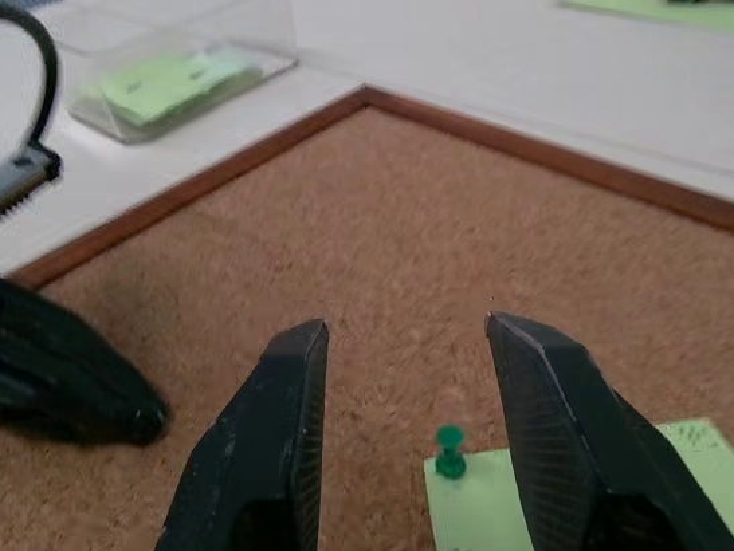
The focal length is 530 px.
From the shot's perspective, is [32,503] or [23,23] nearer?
[32,503]

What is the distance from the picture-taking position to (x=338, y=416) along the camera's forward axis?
145 mm

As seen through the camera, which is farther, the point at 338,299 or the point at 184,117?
the point at 184,117

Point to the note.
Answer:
(493, 523)

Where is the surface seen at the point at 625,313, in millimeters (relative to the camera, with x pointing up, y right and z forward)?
(-12, 80, 164)

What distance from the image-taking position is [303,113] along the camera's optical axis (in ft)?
1.025

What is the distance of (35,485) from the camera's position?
13.7cm

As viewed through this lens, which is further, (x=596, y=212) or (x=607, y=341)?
(x=596, y=212)

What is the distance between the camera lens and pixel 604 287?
173mm

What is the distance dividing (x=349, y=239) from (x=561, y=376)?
13.7 cm

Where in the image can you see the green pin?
(448, 449)

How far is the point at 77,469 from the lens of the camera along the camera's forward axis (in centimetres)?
13.9

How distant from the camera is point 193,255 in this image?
204 mm

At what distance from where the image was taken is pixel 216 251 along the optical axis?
20.5 cm

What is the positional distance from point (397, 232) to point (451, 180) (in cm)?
4.2

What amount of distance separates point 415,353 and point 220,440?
0.328 feet

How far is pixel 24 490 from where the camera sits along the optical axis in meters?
0.136

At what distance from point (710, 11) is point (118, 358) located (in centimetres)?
44.7

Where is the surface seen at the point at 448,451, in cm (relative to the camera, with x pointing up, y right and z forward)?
(-4.2, 2.0, 12.7)
